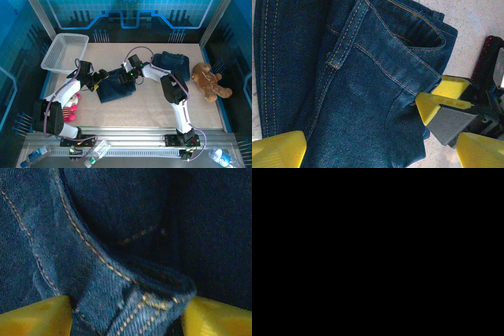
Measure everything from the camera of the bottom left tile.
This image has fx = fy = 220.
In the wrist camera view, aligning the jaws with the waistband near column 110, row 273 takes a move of 6 mm to the left and 23 mm up.
